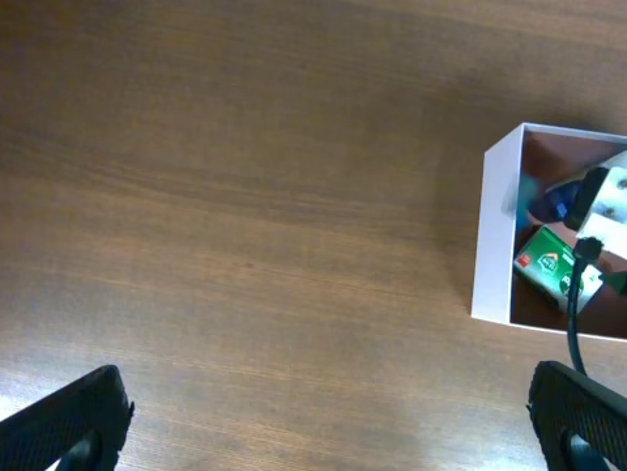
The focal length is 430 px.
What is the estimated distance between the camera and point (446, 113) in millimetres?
490

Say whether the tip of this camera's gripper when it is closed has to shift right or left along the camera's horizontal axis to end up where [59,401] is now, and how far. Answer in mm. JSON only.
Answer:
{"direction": "left", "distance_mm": 49}

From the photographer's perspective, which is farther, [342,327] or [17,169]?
[17,169]

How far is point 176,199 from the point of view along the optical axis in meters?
0.48

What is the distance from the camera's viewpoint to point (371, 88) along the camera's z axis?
0.50 metres

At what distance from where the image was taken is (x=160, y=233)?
0.48 meters

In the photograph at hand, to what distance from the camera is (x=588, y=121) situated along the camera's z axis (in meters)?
0.48

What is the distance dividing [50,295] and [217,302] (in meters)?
0.18

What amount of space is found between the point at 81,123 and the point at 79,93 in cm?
3.7

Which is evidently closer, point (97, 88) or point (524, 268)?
point (524, 268)

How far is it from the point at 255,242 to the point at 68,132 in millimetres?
251

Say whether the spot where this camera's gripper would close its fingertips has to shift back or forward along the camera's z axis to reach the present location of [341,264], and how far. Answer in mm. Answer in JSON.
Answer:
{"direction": "forward", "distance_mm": 376}

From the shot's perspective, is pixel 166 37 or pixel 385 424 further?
pixel 166 37

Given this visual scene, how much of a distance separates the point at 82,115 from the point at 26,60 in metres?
0.10

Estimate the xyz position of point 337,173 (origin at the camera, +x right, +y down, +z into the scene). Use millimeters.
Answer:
(28, -71, 484)

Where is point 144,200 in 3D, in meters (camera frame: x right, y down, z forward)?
(-0.189, -0.039, 0.485)

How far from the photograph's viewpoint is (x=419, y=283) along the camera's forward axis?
46.7 cm

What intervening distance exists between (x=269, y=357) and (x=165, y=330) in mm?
117

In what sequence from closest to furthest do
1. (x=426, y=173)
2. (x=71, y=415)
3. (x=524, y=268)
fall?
(x=71, y=415), (x=524, y=268), (x=426, y=173)

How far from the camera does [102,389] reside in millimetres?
88

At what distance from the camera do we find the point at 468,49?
0.50m

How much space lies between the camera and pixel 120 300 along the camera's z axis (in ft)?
1.55

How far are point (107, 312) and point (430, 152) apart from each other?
40.1 centimetres

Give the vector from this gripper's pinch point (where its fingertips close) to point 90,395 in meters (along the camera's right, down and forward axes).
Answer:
(-0.047, -0.003, -0.012)

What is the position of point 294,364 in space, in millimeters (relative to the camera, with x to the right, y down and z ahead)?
(-20, 139, 459)

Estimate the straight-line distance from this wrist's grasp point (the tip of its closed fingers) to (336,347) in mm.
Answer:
376

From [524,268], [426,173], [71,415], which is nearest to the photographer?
[71,415]
